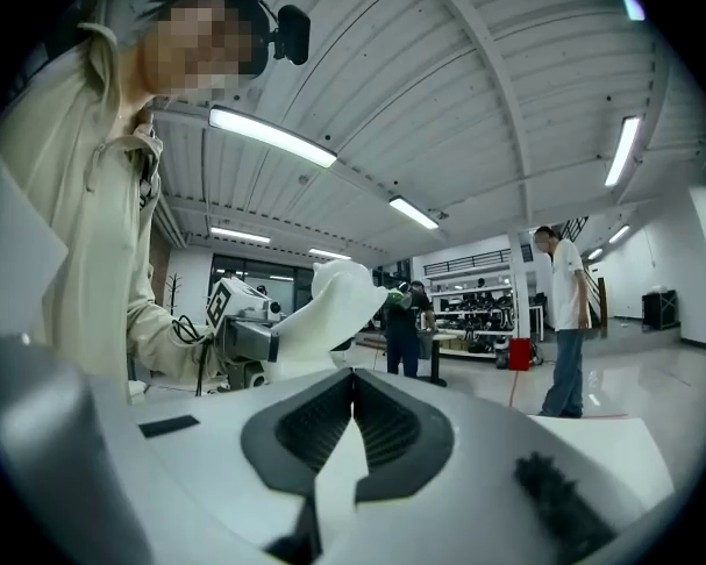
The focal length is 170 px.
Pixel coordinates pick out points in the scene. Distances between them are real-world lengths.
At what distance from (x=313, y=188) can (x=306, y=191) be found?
12.8 cm

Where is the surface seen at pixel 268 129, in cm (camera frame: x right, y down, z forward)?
(-71.6, -128.2, 110.5)

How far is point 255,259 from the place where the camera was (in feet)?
15.180

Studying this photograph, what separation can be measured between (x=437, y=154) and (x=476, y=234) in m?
2.586

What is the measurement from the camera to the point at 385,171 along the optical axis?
209.6 centimetres

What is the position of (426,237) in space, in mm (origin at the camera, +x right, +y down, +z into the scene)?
(1816, -1109, 4089)

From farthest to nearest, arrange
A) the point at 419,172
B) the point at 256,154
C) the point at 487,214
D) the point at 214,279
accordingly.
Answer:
the point at 214,279 → the point at 487,214 → the point at 419,172 → the point at 256,154

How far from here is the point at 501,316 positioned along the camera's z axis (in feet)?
8.413

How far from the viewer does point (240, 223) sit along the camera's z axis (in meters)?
3.307

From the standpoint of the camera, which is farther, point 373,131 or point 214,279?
point 214,279

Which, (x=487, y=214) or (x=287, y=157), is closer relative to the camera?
(x=287, y=157)

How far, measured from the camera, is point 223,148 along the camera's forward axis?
150.6cm

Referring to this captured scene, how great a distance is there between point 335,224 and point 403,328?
8.571 feet

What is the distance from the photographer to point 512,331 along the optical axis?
94.44 inches

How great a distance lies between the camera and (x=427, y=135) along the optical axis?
1484mm

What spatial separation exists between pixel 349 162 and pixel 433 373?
9.873 ft

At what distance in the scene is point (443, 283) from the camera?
12.355 ft

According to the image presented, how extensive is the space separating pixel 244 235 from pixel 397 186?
2970 millimetres

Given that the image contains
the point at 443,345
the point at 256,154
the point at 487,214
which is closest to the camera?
the point at 256,154

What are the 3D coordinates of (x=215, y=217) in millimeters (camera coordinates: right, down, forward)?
(-2828, -1320, 2955)

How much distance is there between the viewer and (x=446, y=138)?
4.867ft

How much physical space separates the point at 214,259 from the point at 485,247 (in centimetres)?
756.9

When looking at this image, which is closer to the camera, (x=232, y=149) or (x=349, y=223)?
(x=232, y=149)
